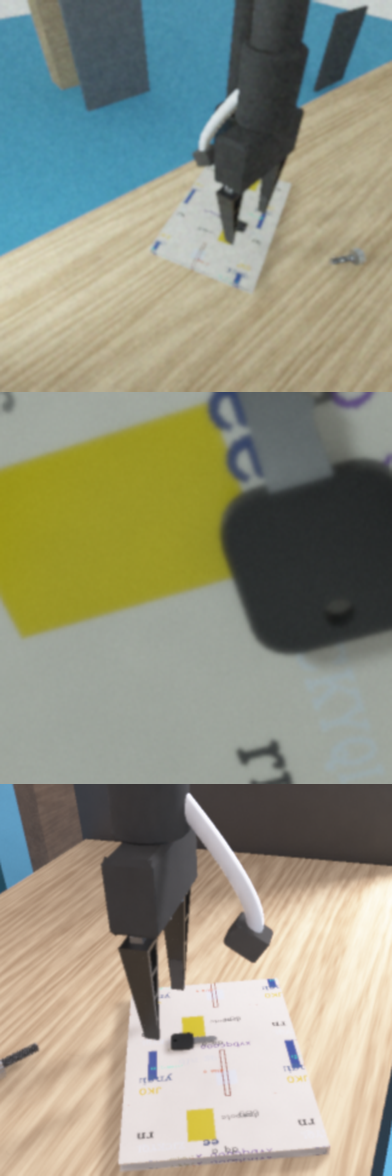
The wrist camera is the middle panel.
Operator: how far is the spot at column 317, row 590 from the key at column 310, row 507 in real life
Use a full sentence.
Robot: The estimated distance from the spot at column 317, row 590 to the key at column 310, row 507 is 1 centimeter.
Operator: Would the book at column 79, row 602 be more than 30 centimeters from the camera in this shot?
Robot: No
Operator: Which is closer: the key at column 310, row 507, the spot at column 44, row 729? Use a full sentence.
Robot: Looking at the key at column 310, row 507 and the spot at column 44, row 729, what sits nearer the lens is the key at column 310, row 507.
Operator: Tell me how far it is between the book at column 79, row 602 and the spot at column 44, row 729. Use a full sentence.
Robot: Between the book at column 79, row 602 and the spot at column 44, row 729, the distance is 2 centimeters.
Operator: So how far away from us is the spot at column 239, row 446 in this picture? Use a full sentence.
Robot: In this image, the depth of the spot at column 239, row 446 is roughly 11 centimeters.
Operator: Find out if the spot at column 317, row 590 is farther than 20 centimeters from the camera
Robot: No
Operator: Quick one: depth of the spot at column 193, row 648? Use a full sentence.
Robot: Seen from the camera, the spot at column 193, row 648 lies at a depth of 12 centimeters.
